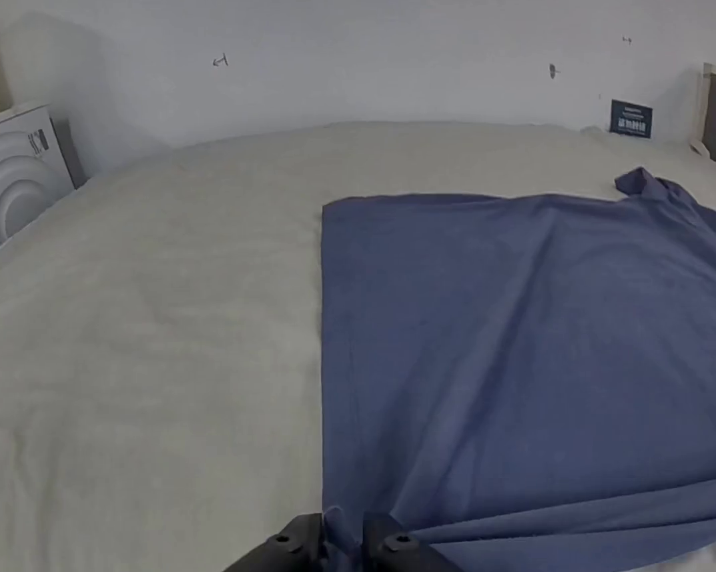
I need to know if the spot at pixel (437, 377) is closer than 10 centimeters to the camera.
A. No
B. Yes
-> A
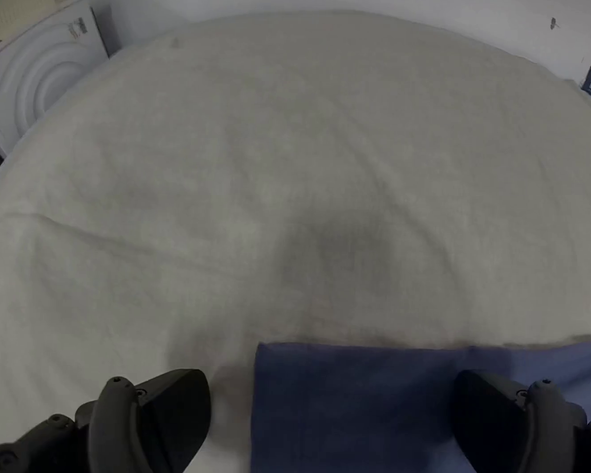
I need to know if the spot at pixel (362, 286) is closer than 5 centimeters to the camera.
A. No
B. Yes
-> A
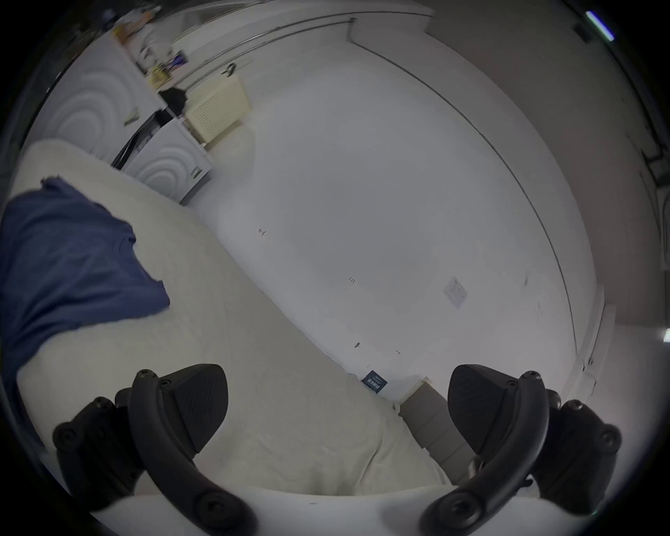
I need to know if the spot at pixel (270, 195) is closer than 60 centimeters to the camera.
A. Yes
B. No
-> B
